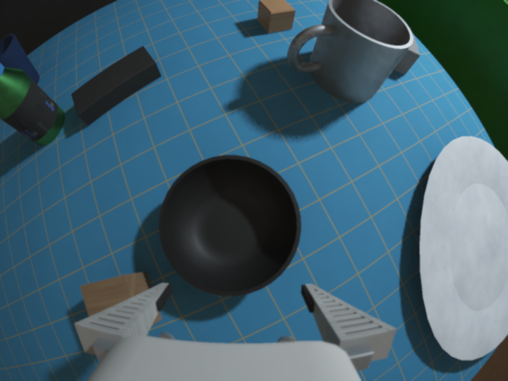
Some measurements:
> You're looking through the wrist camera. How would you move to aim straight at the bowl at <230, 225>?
0.007 meters to the left, 0.020 meters up
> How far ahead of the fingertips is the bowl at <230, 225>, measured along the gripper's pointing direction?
0.068 meters
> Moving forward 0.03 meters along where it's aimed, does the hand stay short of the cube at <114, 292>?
no
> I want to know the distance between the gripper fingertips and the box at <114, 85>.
0.213 meters
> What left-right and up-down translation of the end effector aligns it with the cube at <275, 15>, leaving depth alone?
0.036 meters to the right, 0.237 meters up
